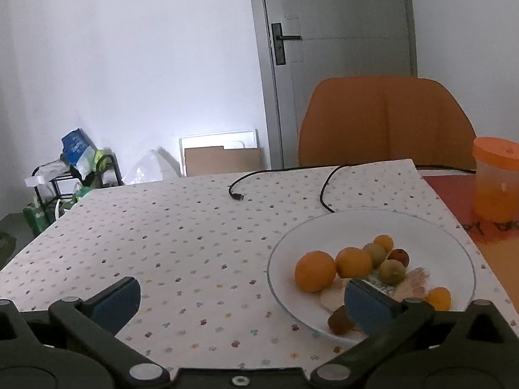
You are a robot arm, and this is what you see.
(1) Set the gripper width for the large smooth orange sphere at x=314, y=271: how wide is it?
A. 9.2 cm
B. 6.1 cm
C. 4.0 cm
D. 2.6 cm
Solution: C. 4.0 cm
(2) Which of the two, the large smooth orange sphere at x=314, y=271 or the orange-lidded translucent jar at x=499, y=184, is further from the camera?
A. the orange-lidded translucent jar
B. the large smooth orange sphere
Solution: A. the orange-lidded translucent jar
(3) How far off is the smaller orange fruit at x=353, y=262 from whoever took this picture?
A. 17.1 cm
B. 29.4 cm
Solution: B. 29.4 cm
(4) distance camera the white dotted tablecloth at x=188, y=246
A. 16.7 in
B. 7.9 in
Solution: A. 16.7 in
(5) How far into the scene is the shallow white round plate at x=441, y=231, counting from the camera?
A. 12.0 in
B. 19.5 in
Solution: A. 12.0 in
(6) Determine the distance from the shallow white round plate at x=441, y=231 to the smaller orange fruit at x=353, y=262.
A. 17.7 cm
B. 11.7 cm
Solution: B. 11.7 cm
